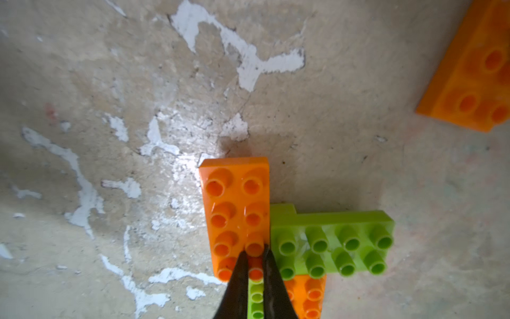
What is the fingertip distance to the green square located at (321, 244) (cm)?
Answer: 3.5 centimeters
